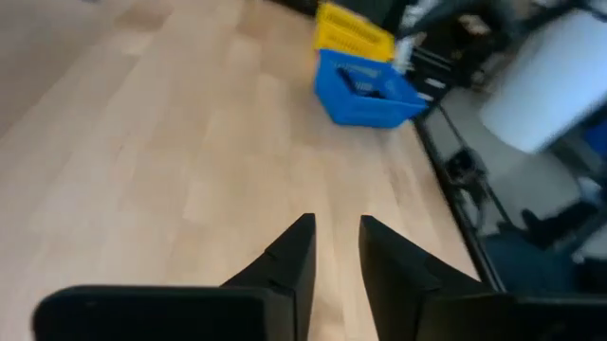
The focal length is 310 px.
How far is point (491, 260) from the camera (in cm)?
36.5
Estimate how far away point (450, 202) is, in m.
0.41
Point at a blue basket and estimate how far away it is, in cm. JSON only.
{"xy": [355, 109], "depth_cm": 40.3}
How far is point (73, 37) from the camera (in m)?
0.32
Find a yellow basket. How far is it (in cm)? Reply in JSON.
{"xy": [346, 34], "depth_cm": 55.2}
